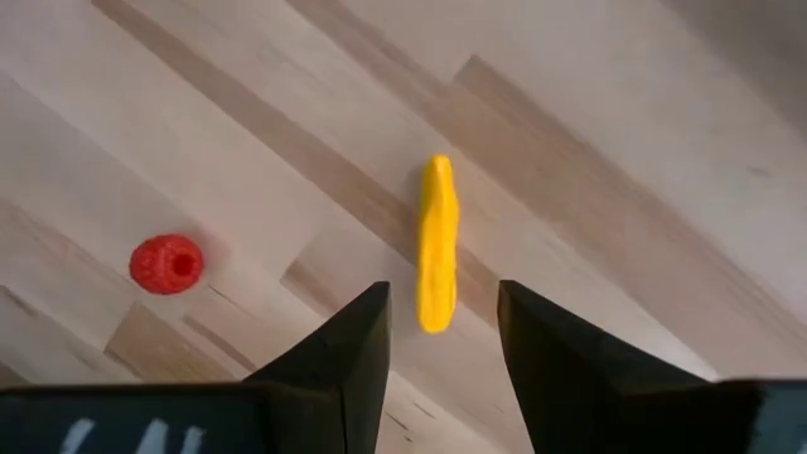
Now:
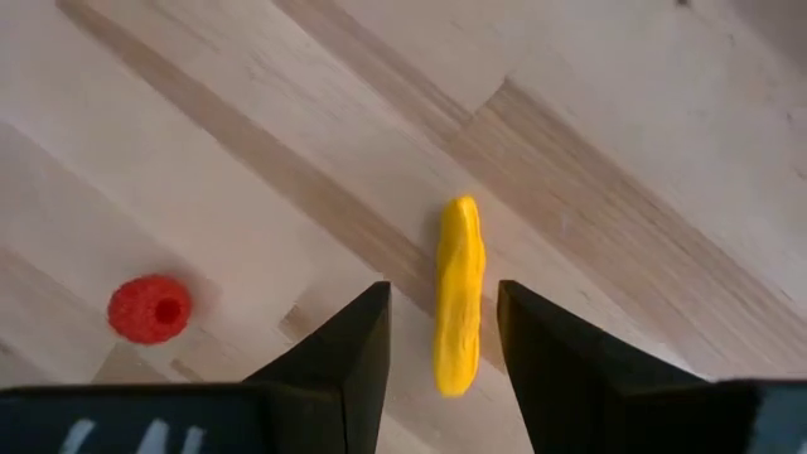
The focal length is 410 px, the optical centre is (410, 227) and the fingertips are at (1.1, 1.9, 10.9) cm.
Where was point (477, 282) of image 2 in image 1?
[453, 232]
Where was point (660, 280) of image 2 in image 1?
[616, 233]
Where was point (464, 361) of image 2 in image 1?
[443, 300]
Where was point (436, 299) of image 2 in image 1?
[417, 248]
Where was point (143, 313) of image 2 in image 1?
[161, 266]
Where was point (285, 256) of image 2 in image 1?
[287, 216]
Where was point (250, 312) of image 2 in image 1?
[256, 266]
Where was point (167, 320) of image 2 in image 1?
[182, 273]
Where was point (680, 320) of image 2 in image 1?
[637, 270]
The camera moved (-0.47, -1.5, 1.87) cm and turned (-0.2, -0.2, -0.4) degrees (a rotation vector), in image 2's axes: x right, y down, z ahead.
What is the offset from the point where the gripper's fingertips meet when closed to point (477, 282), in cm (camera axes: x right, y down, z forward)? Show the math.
In image 1: (453, 232)
Lens distortion: small
Corrected for the turn = (453, 232) rotated by (0.2, 0.2, 0.4) degrees = (454, 231)
Shift in y = 231 - 282 = -51 px
Pixels from centre = 231 - 227 = 4 px
Depth = (focal length · move down - pixels from centre · move ahead) / shift = (410 · (-1.5) - 4 · 1.87) / (-51) = (-615 - 7.48) / (-51) = -622.48 / (-51) = 12.2 cm
Right of the camera = (x - centre x) · depth / focal length = (477 - 410) · 12.2 / 410 = 2.0 cm
Down from the camera = (y - centre y) · depth / focal length = (282 - 227) · 12.2 / 410 = 1.6 cm
Offset = (right, down, depth) - fingertips = (2.0, 1.6, 12.2) - (1.1, 1.9, 10.9) = (0.9, -0.3, 1.3) cm
Would closing now pinch that exact spot? maybe
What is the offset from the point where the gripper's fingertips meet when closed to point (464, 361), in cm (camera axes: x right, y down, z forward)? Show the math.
In image 1: (443, 300)
Lens distortion: small
Corrected for the turn = (443, 300) rotated by (0.2, 0.2, 0.4) degrees = (444, 299)
Shift in y = 299 - 361 = -62 px
Pixels from centre = 299 - 227 = 72 px
Depth = (focal length · move down - pixels from centre · move ahead) / shift = (410 · (-1.5) - 72 · 1.87) / (-62) = (-615 - 134.64) / (-62) = -749.64 / (-62) = 12.1 cm
Right of the camera = (x - centre x) · depth / focal length = (464 - 410) · 12.1 / 410 = 1.6 cm
Down from the camera = (y - centre y) · depth / focal length = (361 - 227) · 12.1 / 410 = 4.0 cm
Offset = (right, down, depth) - fingertips = (1.6, 4.0, 12.1) - (1.1, 1.9, 10.9) = (0.5, 2.1, 1.2) cm
Would closing now pinch that exact spot? no
